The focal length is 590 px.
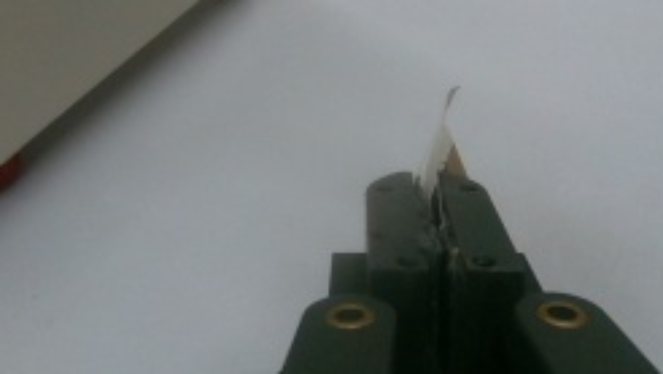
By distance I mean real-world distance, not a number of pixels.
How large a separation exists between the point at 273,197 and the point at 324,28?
0.084m

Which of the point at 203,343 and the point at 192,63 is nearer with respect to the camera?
the point at 203,343

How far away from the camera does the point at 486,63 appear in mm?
217

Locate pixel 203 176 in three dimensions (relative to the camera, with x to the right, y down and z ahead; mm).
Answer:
(-40, -3, 186)

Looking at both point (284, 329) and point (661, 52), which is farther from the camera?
point (661, 52)

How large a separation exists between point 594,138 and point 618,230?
37 millimetres

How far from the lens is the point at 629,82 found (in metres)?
0.211

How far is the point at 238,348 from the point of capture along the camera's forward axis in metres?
0.152

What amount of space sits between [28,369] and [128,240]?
0.135 feet

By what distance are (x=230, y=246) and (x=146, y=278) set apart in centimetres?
2.4

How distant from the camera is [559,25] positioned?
232 mm

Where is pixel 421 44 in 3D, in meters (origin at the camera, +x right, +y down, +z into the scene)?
(0.035, -0.055, 0.225)

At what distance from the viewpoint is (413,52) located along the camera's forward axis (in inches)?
8.73

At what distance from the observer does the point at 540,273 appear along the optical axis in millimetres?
163

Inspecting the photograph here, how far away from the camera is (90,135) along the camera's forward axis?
19.7cm

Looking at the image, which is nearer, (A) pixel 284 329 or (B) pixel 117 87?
(A) pixel 284 329

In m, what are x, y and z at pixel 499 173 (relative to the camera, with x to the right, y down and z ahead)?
(0.054, -0.004, 0.186)

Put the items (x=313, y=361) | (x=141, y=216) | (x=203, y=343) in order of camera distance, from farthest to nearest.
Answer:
(x=141, y=216), (x=203, y=343), (x=313, y=361)

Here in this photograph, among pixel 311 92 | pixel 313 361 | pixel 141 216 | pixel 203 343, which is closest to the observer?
pixel 313 361

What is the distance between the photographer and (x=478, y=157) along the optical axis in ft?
0.622

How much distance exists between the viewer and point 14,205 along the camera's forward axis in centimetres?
18.0

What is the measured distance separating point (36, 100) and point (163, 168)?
0.131 feet

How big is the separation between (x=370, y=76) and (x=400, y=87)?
1.2 cm
